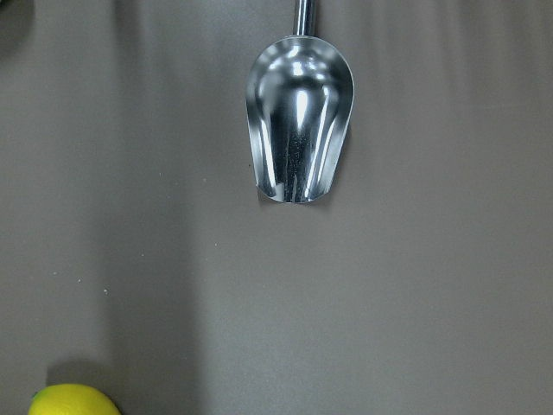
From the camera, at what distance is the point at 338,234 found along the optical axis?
390 millimetres

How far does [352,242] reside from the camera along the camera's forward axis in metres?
0.390

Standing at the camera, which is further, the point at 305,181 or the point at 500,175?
the point at 500,175

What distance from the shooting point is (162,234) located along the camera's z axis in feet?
1.268

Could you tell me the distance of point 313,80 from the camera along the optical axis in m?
0.358

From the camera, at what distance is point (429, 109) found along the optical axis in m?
0.396

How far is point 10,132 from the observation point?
0.387 metres

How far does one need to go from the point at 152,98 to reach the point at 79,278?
18.7 cm

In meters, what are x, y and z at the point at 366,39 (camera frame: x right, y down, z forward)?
(0.089, -0.166, 0.397)

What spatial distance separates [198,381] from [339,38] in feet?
1.185

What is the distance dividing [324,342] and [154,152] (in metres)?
0.247

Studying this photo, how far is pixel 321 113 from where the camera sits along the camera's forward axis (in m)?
0.361

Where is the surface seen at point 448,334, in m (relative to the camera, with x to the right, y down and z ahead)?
(0.166, 0.125, 0.389)

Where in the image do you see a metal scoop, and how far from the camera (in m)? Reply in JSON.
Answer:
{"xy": [299, 121], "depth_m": 0.364}

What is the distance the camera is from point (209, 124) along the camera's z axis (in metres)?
0.391

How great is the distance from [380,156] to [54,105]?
32.3 centimetres
